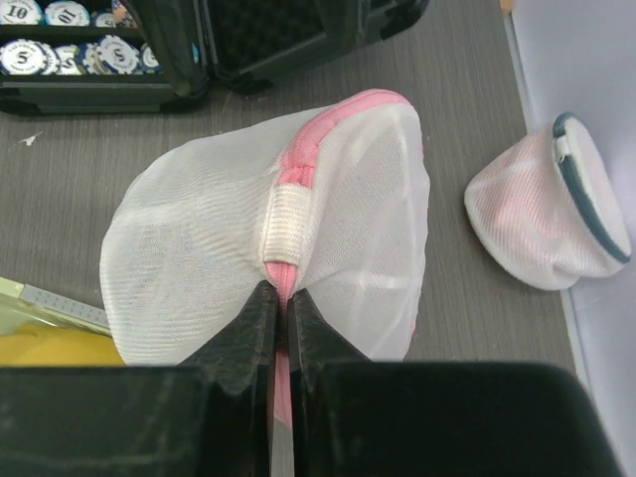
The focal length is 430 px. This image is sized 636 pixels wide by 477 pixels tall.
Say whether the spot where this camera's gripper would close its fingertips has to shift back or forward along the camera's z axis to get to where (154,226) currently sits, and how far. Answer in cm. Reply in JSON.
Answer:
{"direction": "forward", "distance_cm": 2.7}

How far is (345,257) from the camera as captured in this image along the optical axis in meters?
0.15

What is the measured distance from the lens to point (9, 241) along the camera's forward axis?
374 mm

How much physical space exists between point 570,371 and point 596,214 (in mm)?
203

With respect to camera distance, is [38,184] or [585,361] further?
[585,361]

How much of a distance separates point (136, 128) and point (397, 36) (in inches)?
14.49

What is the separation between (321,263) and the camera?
0.14m

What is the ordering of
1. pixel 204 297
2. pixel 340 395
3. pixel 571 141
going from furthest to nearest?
pixel 571 141
pixel 204 297
pixel 340 395

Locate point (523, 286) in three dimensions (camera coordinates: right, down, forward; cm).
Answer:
(24.5, 5.8, 52.9)

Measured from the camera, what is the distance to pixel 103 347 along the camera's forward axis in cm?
34.5

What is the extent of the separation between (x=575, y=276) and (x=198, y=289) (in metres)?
0.45

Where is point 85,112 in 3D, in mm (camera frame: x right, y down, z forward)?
(-235, -127, 420)

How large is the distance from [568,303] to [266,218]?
1.747 ft

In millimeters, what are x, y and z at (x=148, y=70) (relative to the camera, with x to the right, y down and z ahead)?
(-166, -165, 410)

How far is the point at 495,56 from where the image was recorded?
24.99 inches

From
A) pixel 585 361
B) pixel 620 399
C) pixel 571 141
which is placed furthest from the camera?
pixel 585 361

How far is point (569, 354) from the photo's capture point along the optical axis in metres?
0.52

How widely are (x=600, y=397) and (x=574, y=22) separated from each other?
1.547 feet

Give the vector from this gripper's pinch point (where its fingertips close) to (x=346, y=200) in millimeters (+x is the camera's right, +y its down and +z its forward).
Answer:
(22, -33, 2)

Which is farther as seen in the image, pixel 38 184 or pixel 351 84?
pixel 351 84

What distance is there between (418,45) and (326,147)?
528 mm

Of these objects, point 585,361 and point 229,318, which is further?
point 585,361

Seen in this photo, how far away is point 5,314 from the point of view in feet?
1.15

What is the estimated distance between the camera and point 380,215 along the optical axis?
16.3 centimetres

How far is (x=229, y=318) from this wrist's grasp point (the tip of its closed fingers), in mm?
26

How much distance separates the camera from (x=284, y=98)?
19.93 inches

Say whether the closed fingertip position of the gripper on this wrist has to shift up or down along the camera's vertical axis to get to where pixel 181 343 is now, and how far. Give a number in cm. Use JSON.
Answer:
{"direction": "down", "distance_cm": 2.3}
